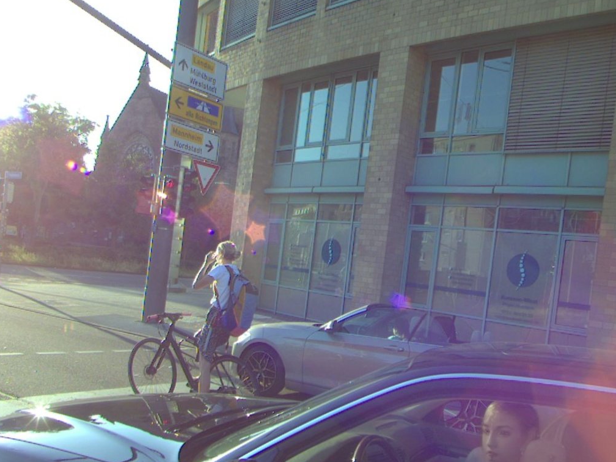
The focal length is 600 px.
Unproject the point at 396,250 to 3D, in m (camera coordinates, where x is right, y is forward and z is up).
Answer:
(2.16, 14.67, -0.48)

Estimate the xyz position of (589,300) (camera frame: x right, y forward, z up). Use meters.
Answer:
(5.62, 12.06, -1.33)

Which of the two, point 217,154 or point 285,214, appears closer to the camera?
point 217,154

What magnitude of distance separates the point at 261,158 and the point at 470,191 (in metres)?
7.30

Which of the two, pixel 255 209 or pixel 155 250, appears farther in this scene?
pixel 155 250

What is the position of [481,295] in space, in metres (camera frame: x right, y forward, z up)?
(3.87, 13.43, -1.38)

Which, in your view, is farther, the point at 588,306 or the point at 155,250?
the point at 155,250

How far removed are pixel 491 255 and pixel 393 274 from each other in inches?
94.3

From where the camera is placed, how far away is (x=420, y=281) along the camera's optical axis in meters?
14.5

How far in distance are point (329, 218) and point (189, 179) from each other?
6.57 m

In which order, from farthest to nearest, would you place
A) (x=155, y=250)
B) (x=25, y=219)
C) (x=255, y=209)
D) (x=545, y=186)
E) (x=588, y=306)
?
(x=155, y=250), (x=25, y=219), (x=255, y=209), (x=545, y=186), (x=588, y=306)

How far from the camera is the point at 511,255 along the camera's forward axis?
13135mm

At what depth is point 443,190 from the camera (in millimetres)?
14070

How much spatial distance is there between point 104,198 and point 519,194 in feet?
156

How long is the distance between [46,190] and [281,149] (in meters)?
37.5

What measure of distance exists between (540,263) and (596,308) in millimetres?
1755

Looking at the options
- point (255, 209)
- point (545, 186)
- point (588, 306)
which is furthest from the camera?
point (255, 209)

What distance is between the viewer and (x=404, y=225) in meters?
14.8

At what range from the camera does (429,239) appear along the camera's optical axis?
1451 cm

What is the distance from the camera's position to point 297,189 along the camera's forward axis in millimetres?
17519

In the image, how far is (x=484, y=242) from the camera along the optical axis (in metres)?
13.5

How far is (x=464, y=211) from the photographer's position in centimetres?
1499

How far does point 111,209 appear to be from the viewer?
5474cm
